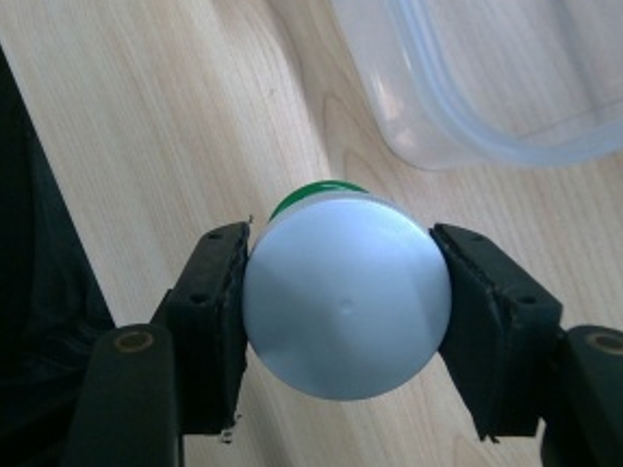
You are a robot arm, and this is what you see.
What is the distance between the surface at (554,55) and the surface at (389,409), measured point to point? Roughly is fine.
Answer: approx 18 cm
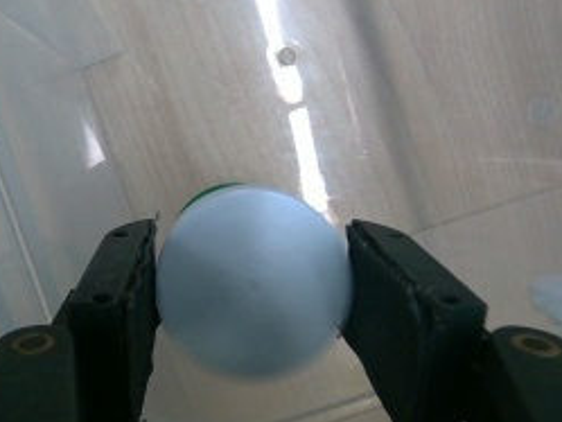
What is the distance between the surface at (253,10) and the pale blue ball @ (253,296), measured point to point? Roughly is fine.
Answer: approx 12 cm
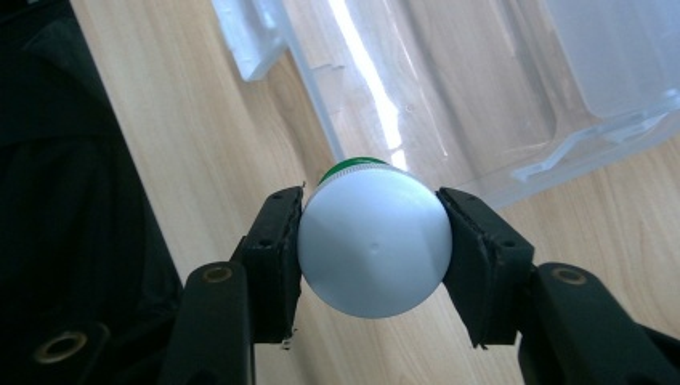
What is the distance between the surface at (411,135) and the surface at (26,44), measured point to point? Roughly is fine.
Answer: approx 38 cm
